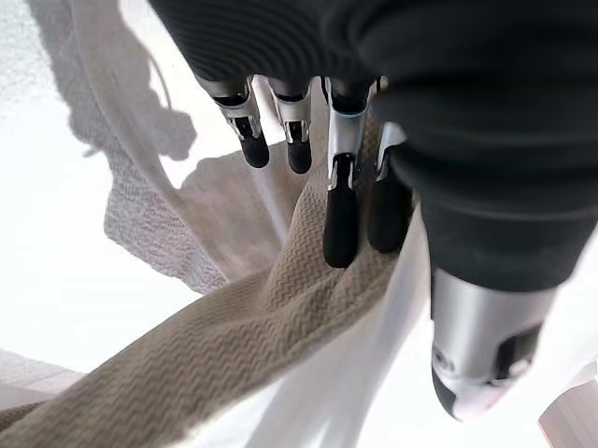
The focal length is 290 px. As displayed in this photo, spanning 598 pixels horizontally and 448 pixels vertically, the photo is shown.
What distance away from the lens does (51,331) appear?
1.307 feet

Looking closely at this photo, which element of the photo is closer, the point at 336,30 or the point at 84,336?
the point at 336,30

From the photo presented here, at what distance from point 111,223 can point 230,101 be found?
257mm

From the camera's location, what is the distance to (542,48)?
0.137 ft

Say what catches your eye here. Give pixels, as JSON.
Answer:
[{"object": "woven beige cloth", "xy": [234, 328]}]

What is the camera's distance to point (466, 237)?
0.209 feet

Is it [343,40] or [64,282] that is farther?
[64,282]

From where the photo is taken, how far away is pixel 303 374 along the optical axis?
3.69 inches

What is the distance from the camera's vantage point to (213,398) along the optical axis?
9.2 cm

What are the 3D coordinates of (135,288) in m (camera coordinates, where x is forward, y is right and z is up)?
(0.373, -0.215, -0.062)

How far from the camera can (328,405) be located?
9.8cm

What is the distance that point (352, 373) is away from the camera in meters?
0.097

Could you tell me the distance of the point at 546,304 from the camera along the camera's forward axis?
0.067m

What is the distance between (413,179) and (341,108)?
6.8cm

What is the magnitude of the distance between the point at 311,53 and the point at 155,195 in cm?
27.2

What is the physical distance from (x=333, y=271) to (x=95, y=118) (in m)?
0.256

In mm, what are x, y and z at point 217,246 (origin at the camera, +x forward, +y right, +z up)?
(352, -106, -8)

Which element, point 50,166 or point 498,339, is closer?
point 498,339
